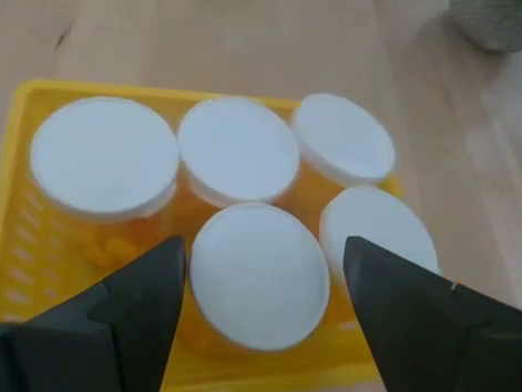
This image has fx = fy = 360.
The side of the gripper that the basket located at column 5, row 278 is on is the left.
